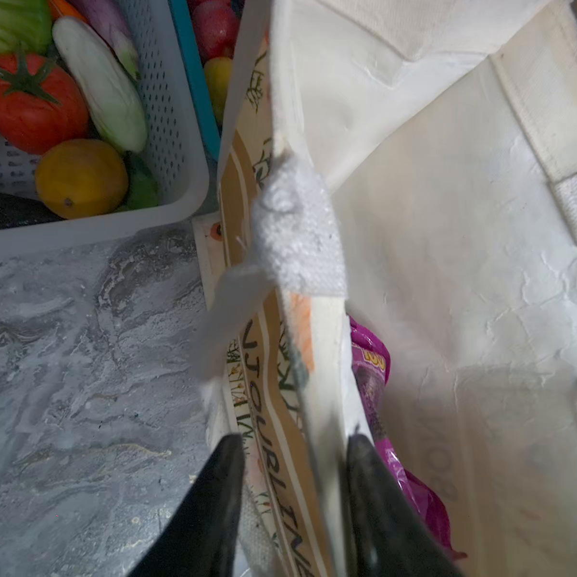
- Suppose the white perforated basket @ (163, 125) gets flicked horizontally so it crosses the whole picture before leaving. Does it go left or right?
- right
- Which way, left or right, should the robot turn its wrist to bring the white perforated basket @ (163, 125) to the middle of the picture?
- left
